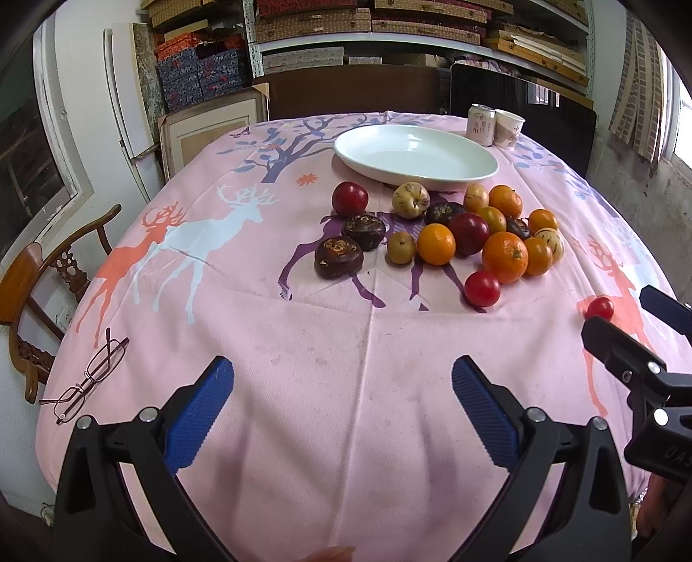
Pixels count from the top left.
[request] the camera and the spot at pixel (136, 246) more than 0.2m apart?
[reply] Yes.
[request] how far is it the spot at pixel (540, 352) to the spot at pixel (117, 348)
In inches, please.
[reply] 14.2
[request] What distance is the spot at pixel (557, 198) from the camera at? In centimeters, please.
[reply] 30.9
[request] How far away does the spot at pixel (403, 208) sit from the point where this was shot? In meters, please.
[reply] 0.263
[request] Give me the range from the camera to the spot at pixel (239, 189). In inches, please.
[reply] 14.0
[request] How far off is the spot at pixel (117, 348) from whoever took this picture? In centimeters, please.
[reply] 17.4
